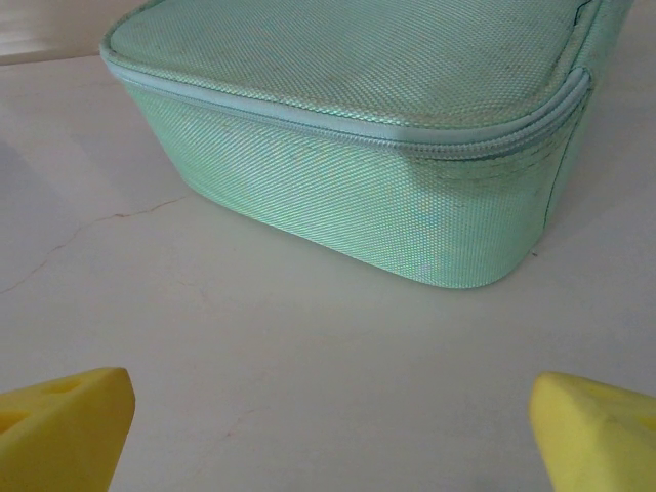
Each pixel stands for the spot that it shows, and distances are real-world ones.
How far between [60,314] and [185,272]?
0.070m

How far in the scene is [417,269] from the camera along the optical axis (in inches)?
7.06

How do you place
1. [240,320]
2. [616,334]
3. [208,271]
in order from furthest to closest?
1. [208,271]
2. [240,320]
3. [616,334]

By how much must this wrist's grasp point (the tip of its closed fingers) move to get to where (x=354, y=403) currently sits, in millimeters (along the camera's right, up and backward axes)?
(10, -29, -66)

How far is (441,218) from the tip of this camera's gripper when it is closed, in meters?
0.083

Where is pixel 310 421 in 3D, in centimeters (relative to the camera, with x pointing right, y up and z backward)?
(-0.6, -6.9, -15.8)

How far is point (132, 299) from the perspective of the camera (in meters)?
0.212

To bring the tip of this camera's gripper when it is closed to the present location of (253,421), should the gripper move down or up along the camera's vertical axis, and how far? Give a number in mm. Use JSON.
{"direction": "down", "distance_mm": 37}

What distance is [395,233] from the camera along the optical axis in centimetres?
16.9

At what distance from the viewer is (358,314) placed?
18.4 cm

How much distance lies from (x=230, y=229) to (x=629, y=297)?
0.196m

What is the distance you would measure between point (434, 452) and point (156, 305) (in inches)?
5.81

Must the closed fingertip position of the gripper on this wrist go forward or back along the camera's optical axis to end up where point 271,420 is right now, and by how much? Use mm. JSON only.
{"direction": "forward", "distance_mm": 67}

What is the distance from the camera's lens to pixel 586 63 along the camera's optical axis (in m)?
0.138

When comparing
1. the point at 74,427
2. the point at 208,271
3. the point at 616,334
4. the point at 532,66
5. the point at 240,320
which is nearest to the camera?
the point at 74,427

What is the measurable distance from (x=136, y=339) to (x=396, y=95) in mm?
163

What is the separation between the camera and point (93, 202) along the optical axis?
0.883 feet

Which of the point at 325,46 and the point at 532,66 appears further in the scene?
the point at 325,46

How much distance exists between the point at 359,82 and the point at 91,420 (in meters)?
0.132

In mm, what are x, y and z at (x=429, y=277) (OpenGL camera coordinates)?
(46, -14, -179)

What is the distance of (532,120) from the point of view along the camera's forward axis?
4.79 inches

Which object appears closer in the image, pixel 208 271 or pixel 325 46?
pixel 325 46

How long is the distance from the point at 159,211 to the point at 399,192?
167 mm

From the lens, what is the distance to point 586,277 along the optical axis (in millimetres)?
176

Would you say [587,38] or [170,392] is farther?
[170,392]

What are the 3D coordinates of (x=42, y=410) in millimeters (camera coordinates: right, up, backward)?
(-50, -29, -71)

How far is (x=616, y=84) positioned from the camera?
25.3cm
